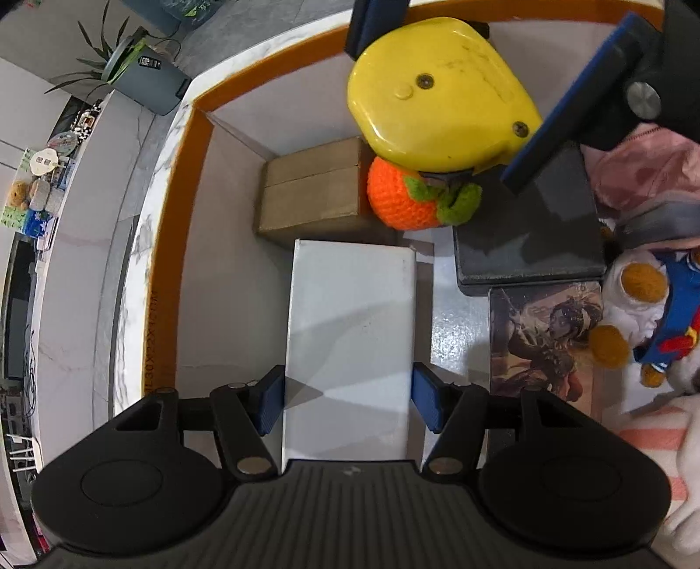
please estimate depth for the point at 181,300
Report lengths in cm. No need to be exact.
13 centimetres or so.
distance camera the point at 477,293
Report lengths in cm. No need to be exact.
16 centimetres from the camera.
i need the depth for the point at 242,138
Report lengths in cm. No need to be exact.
Roughly 16 centimetres from the viewpoint.
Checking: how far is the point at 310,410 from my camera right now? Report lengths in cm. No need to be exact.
It's about 13 centimetres away.
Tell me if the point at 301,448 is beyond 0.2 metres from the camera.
No.
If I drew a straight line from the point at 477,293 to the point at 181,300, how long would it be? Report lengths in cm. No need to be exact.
Somewhere around 14 centimetres.
